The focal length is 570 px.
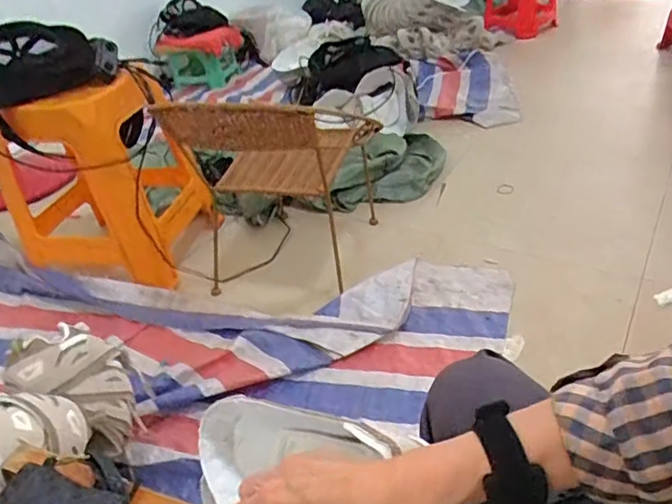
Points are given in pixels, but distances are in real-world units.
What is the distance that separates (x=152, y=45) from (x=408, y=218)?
64.65 inches

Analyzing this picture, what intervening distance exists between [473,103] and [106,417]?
1.657 metres

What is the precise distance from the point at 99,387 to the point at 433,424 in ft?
1.922

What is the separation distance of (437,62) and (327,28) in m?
0.469

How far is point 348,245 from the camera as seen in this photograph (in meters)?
1.455

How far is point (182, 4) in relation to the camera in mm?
2281

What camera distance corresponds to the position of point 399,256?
1428mm

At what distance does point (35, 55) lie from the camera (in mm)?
1211

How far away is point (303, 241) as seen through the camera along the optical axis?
1467 mm

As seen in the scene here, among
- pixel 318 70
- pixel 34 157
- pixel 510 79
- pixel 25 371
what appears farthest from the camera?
pixel 510 79

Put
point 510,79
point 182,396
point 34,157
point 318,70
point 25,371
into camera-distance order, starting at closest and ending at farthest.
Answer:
point 25,371
point 182,396
point 34,157
point 318,70
point 510,79

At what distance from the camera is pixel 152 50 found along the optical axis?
251.8 cm

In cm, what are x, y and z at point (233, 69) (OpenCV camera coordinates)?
(-43.3, -78.2, 247.4)

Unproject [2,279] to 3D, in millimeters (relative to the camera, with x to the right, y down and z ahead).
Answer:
(-827, 69, 1480)

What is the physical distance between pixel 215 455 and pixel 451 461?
0.283 m

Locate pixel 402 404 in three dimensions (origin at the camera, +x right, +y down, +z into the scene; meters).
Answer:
(0.124, 0.281, 1.039)

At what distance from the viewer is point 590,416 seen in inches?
12.44

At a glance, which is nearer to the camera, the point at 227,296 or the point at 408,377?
the point at 408,377

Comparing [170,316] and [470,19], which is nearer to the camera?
[170,316]

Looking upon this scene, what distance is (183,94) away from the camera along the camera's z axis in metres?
2.427

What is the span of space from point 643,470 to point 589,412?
0.040 metres

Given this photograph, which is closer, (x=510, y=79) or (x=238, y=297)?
(x=238, y=297)

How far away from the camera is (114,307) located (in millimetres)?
1338
